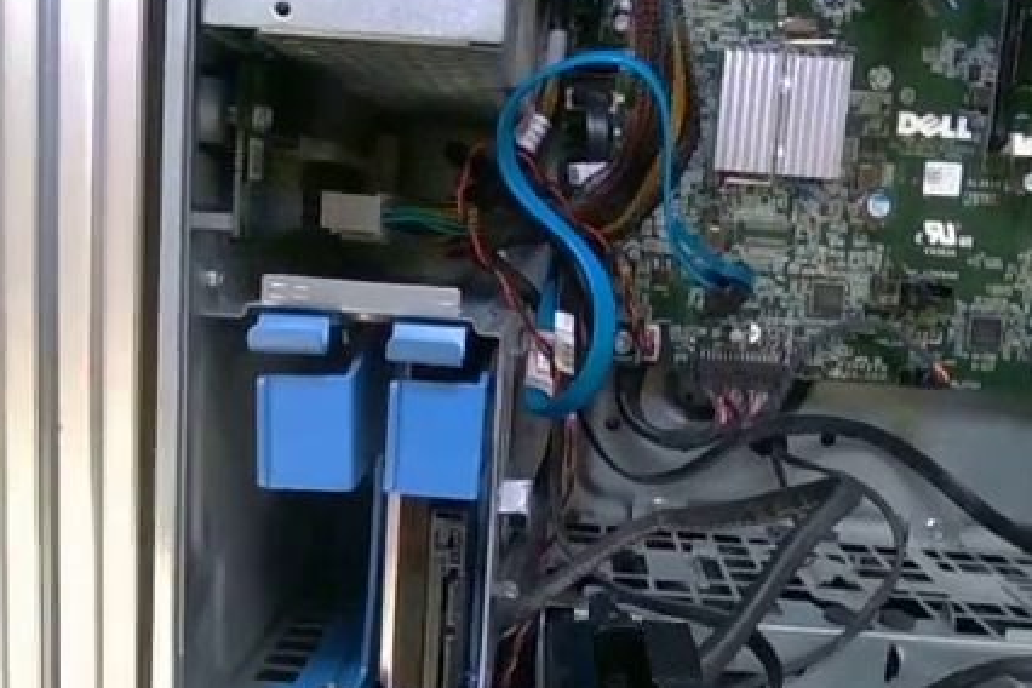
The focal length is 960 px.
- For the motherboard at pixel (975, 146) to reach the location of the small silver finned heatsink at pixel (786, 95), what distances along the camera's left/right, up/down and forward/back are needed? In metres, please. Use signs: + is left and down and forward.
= (+0.068, -0.015, -0.007)
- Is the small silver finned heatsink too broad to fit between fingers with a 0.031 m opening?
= yes
